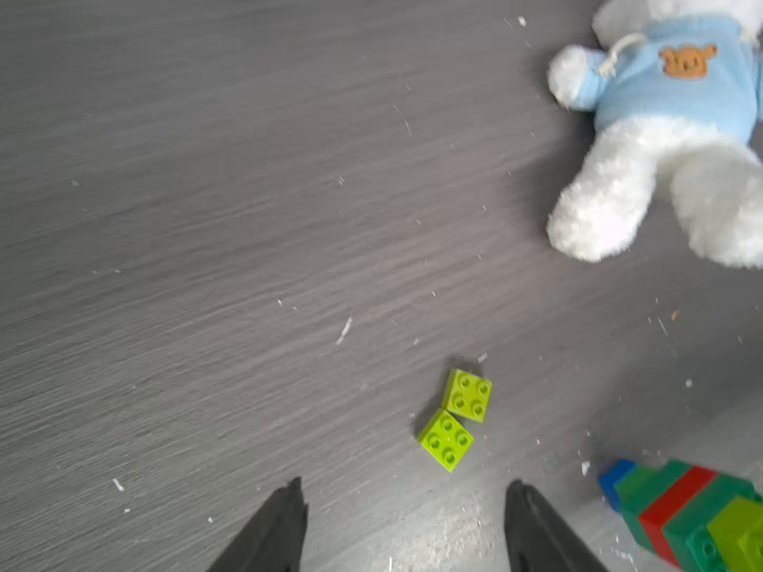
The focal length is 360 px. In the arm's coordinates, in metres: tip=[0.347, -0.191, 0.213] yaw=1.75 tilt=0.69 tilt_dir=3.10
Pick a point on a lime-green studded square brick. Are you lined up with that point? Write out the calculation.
Lime-green studded square brick: at (468, 390)
Spot straight below the gripper: (354, 426)
Gap right in the picture ≈ 0.090 m
Gap up in the picture ≈ 0.026 m
Picture right, in the arm's axes = (cos(yaw), sin(yaw)) = (cos(1.75), sin(1.75)) = (-0.178, 0.984)
Picture up, in the arm's axes = (-sin(yaw), cos(yaw)) = (-0.984, -0.178)
Move = gap right × picture right + gap up × picture up = 0.090 × (-0.178, 0.984) + 0.026 × (-0.984, -0.178) = (-0.042, 0.084) m
New position = tip + move = (0.347, -0.191) + (-0.042, 0.084) = (0.305, -0.107) m
Length of the move = √((-0.042)² + 0.084²) = 0.094 m
Lined up (within 0.02 m)? 0.094 ≥ 0.02, so no
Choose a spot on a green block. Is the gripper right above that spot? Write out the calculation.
Green block: at (752, 540)
Spot straight below the gripper: (354, 426)
Gap right in the picture ≈ 0.222 m
Gap up in the picture ≈ -0.053 m
Picture right, in the arm's axes = (cos(yaw), sin(yaw)) = (cos(1.75), sin(1.75)) = (-0.178, 0.984)
Picture up, in the arm's axes = (-sin(yaw), cos(yaw)) = (-0.984, -0.178)
Move = gap right × picture right + gap up × picture up = 0.222 × (-0.178, 0.984) + (-0.053) × (-0.984, -0.178) = (0.013, 0.228) m
New position = tip + move = (0.347, -0.191) + (0.013, 0.228) = (0.360, 0.037) m
Length of the move = √(0.013² + 0.228²) = 0.228 m
Lined up (within 0.02 m)? 0.228 ≥ 0.02, so no
